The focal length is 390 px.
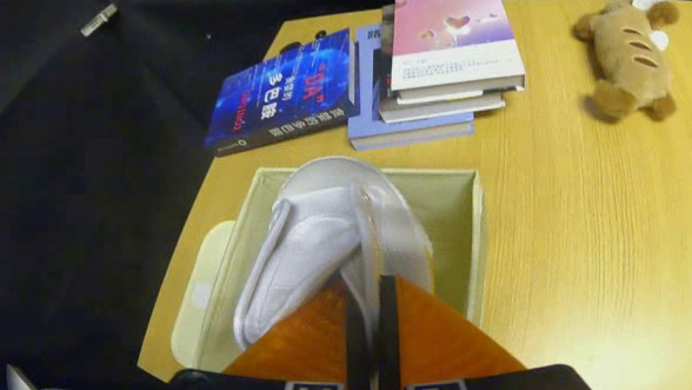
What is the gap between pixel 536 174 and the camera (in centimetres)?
42.1

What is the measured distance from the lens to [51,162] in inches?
26.62

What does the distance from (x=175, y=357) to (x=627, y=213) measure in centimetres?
58.4

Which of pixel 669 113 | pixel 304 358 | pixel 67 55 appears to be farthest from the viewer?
pixel 67 55

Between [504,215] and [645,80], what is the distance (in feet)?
0.86

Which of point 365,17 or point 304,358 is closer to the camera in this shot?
point 304,358

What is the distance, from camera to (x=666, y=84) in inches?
13.42

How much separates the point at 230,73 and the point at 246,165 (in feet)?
1.68

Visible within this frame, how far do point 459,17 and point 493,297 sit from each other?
1.335 ft

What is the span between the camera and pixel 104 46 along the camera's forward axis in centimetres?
73.7

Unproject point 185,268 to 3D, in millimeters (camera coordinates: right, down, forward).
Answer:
(-231, 129, 521)

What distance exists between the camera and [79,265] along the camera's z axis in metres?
0.74

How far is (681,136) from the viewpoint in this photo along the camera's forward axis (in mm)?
347

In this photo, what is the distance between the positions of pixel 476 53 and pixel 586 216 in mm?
255

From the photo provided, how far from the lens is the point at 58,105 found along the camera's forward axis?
67.2 cm

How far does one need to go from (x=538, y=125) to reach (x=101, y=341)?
3.490ft

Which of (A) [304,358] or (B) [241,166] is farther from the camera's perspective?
(B) [241,166]

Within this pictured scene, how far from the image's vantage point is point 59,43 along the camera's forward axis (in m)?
0.64

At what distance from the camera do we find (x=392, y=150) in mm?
500

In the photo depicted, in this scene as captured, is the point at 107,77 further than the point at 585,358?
Yes

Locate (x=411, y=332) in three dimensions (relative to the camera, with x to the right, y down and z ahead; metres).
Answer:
(0.018, 0.048, 0.108)

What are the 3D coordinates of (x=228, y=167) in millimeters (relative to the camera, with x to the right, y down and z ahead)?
(-182, -43, 582)

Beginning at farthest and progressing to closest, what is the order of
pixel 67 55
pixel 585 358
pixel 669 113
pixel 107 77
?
pixel 107 77 > pixel 67 55 > pixel 669 113 > pixel 585 358
